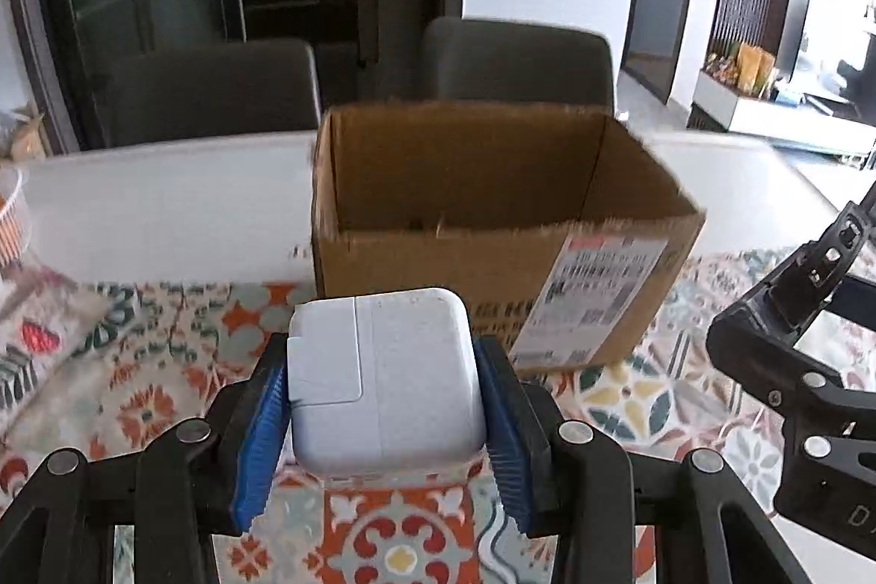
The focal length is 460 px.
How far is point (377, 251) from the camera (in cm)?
23.2
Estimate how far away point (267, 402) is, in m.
0.09
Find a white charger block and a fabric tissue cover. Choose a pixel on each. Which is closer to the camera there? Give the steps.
White charger block: pixel (382, 371), depth ≈ 10.0 cm
Fabric tissue cover: pixel (4, 354), depth ≈ 27.2 cm
Comparison: 10.0 < 27.2
Answer: white charger block
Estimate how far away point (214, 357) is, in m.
0.35
